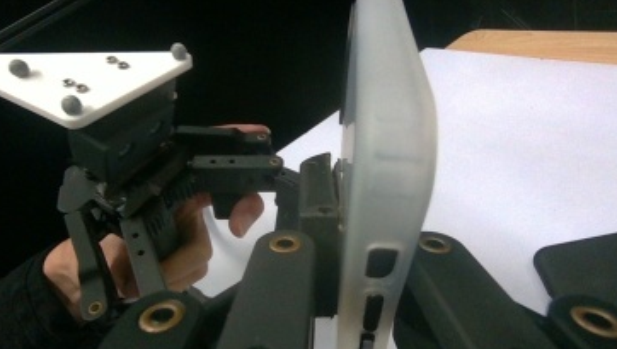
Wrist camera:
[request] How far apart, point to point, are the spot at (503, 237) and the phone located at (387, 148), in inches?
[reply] Roughly 10.9 inches
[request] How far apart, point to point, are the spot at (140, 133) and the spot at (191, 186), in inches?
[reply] Roughly 1.8 inches
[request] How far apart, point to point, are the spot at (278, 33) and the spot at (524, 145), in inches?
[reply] Roughly 32.5 inches
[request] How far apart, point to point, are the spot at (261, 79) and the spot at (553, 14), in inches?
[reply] Roughly 42.6 inches
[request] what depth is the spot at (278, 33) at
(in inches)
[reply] Roughly 40.5 inches
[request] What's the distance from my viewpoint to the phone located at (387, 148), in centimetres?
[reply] Roughly 5.2 centimetres
